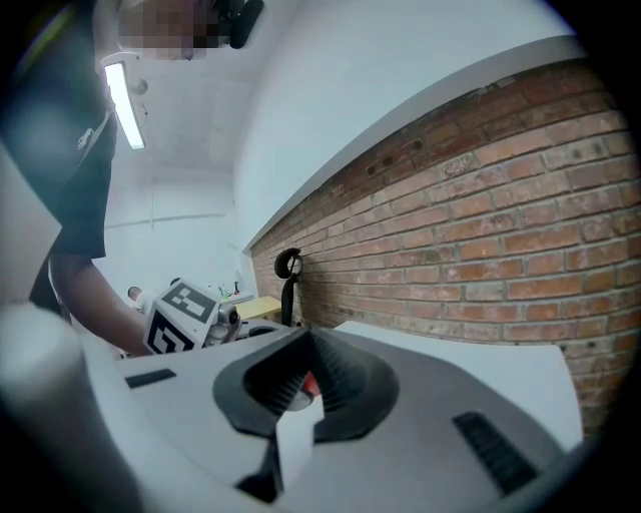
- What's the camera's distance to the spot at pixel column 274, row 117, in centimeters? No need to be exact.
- approx. 81 centimeters
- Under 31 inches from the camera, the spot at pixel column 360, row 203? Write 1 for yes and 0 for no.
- 1
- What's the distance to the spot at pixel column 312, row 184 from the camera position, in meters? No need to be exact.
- approx. 0.67 meters
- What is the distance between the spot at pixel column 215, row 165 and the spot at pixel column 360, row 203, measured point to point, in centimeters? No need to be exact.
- approx. 288 centimeters
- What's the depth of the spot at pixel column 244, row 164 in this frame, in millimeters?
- approx. 1527 millimeters
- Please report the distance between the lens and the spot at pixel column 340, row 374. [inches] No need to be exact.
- approx. 3 inches
